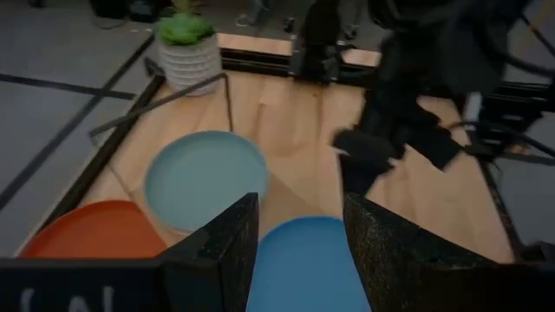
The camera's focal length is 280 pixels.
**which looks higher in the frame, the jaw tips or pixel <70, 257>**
the jaw tips

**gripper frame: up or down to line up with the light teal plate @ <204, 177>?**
down

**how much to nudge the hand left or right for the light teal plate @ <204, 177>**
left by 12.9 centimeters

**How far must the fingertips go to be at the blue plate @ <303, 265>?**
26.8 centimeters

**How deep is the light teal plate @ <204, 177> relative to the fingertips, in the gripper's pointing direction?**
30.5 centimeters

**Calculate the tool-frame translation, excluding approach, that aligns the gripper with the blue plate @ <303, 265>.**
right by 1.8 centimeters, down by 19.0 centimeters

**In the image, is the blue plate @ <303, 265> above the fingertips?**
no

